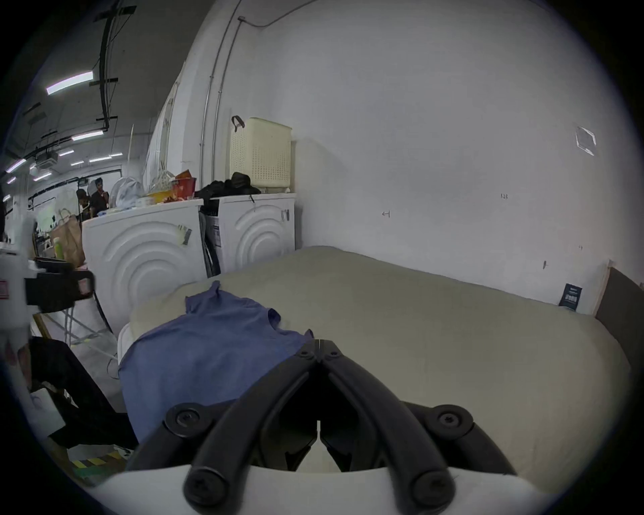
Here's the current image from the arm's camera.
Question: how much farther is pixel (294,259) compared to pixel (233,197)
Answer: About 15 centimeters

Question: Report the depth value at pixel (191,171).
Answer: About 130 centimeters

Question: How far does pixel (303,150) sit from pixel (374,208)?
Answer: About 68 centimeters

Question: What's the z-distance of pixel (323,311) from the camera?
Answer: About 56 centimeters

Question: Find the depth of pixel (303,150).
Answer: About 125 centimeters

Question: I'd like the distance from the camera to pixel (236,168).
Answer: About 105 centimeters

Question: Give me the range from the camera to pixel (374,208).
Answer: About 107 centimeters

